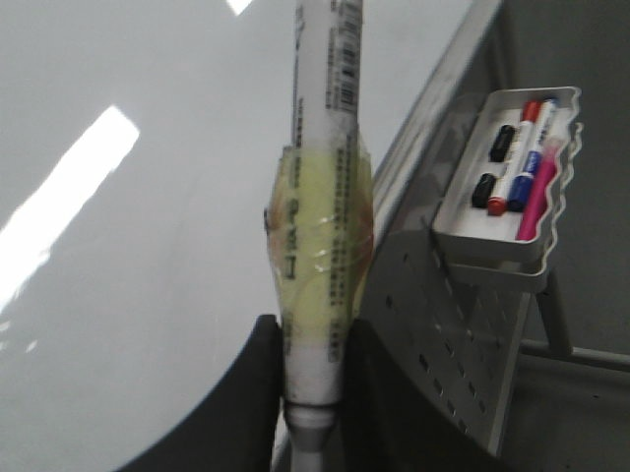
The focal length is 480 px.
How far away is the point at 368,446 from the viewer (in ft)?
0.255

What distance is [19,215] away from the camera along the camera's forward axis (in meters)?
0.203

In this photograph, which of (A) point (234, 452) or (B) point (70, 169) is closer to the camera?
(A) point (234, 452)

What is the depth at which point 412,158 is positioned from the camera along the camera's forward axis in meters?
0.270

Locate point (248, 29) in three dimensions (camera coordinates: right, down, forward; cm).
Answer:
(-3.9, -10.9, 28.4)

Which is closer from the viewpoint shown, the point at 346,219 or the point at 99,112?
the point at 346,219

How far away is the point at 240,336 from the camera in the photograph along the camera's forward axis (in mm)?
207

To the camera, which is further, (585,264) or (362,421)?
(585,264)

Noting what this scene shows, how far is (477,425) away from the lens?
0.544 metres

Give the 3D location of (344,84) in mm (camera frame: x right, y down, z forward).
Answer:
(6, -29, 108)

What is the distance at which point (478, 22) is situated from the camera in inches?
13.48

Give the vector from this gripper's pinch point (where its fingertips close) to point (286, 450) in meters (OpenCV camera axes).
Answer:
(-0.011, 0.059, 0.075)

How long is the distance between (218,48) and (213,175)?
81 mm

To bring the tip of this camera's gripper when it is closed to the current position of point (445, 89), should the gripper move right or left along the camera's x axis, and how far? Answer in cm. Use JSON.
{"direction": "right", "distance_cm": 8.1}

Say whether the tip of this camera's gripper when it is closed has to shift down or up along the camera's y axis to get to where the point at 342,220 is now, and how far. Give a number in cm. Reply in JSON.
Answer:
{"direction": "up", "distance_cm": 3.2}

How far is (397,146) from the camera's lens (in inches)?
10.88

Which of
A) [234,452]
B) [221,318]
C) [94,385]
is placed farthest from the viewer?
[221,318]

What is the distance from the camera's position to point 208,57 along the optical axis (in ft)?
0.876

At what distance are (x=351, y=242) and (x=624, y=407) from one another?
1034 mm

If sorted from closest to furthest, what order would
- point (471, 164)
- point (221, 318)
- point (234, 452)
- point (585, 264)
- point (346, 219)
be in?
point (234, 452), point (346, 219), point (221, 318), point (471, 164), point (585, 264)

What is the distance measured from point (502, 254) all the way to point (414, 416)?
0.351 meters

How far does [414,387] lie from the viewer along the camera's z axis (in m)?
0.084

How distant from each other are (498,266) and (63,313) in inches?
13.55

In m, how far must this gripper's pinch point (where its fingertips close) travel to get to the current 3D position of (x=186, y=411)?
0.098

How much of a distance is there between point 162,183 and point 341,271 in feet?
0.472

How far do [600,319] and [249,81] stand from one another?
1.058 meters

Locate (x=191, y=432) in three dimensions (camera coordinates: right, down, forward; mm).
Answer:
(-17, 30, 69)
